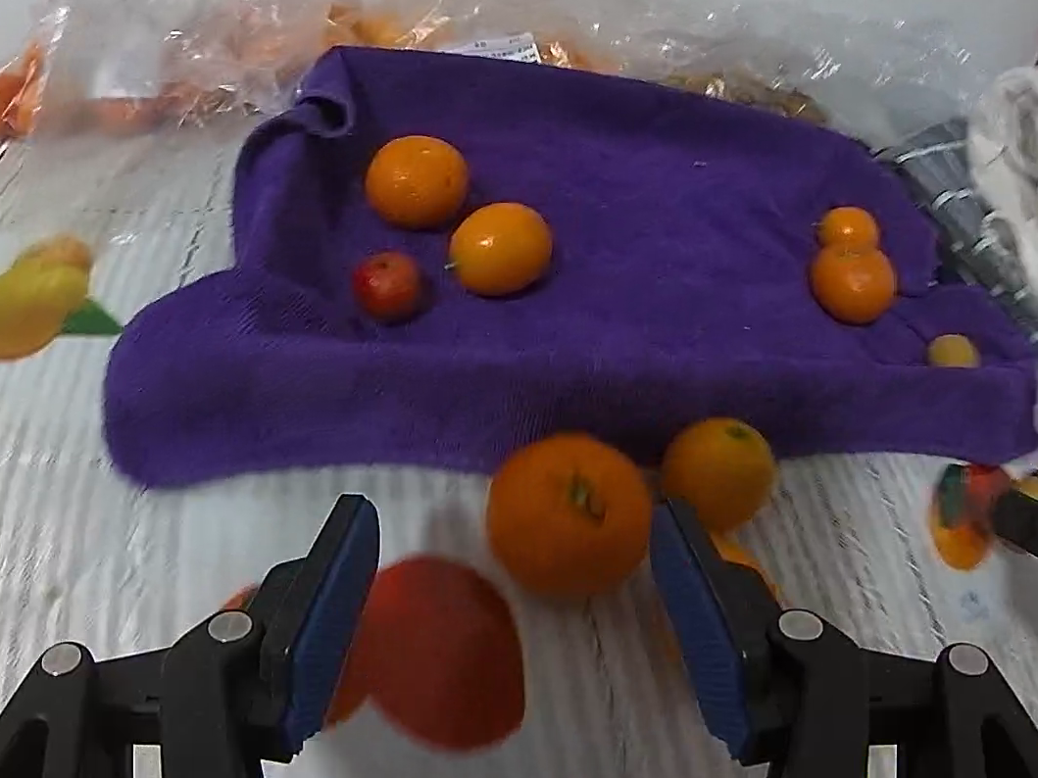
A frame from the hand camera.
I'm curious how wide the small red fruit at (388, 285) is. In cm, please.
Something like 2.3 cm.

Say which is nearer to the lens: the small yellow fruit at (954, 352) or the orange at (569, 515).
the orange

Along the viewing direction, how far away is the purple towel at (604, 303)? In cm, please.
Somewhere near 22.0 cm.

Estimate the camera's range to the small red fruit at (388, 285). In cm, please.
It's 18.5 cm away.

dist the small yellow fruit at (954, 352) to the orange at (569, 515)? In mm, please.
Around 212 mm.

